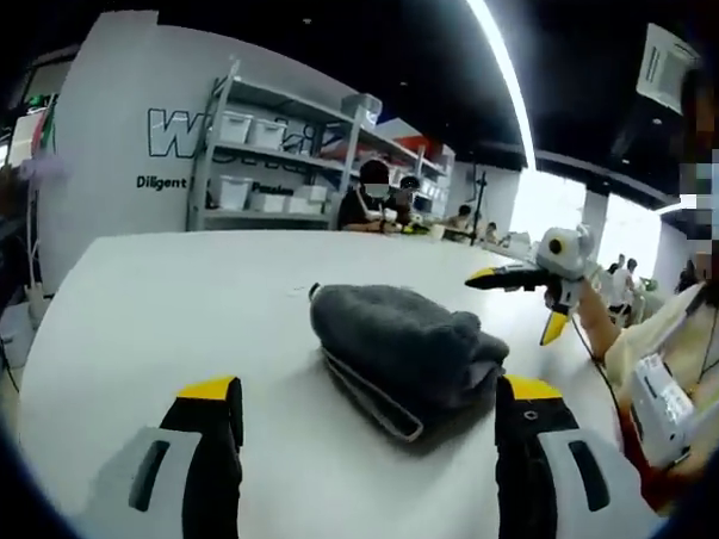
Prompt: Measure how far pixel (x=309, y=321) and the dark grey quilted towel @ (x=401, y=351) are from each other. Answer in centimetres. Round it.
Response: 21 centimetres.

Prompt: Relative to the camera, is the dark grey quilted towel @ (x=401, y=351) nearer than the white table @ (x=160, y=305)?
Response: Yes.

Prompt: I want the one farther from the camera, pixel (x=310, y=221) or pixel (x=166, y=184).
Response: Pixel (x=310, y=221).

Prompt: Give me the range from the camera to pixel (x=307, y=131). Answer in centimetres. Round it.
Response: 283 centimetres.

Prompt: Between pixel (x=413, y=277) and pixel (x=398, y=262), what's closest to the camera?
Response: Pixel (x=413, y=277).

Prompt: Pixel (x=309, y=321) — depth (centimetres)? Round it.
Response: 36 centimetres.

